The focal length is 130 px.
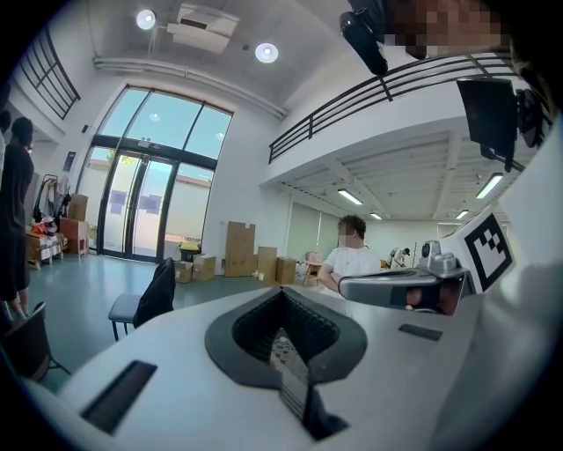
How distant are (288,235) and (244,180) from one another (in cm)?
206.4

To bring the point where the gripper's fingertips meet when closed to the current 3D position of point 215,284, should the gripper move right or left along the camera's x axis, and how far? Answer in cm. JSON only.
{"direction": "left", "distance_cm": 125.3}

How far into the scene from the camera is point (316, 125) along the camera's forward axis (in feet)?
7.194

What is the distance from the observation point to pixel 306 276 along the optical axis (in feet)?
12.874

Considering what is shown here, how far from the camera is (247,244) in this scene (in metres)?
3.053

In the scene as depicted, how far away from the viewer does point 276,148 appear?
11.298ft

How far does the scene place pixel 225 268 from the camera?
9.059 feet

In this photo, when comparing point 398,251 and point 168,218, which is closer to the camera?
point 168,218

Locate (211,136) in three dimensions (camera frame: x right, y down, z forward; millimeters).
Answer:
(-1822, -2338, 2969)

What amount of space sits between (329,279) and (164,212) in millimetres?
3489

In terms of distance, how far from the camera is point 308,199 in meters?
4.541

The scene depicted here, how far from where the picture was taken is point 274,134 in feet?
12.257

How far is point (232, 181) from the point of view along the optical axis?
123.77 inches

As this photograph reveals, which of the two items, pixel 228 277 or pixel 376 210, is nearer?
pixel 228 277

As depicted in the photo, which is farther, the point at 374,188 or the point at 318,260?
the point at 318,260

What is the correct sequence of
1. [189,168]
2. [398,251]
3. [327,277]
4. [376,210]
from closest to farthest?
1. [327,277]
2. [189,168]
3. [398,251]
4. [376,210]

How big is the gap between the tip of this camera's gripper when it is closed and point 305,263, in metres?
4.309

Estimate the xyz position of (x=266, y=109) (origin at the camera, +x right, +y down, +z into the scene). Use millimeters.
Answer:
(-363, -3461, 3274)

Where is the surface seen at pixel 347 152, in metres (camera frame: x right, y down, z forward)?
(1.025, -1.048, 1.694)

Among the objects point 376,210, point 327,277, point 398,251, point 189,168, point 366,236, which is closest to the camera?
point 327,277

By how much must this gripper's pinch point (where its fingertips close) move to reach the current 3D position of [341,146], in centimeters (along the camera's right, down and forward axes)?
(89.1, -115.2, 152.0)

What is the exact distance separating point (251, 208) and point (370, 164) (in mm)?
2881

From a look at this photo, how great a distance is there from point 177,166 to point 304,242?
4400 millimetres

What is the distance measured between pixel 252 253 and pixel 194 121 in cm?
387.8

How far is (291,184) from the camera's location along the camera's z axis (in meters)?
3.887

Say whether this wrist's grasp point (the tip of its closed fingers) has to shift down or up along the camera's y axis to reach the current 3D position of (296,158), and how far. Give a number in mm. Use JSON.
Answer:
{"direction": "up", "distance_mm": 1329}

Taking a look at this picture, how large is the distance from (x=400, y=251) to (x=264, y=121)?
6.226 m
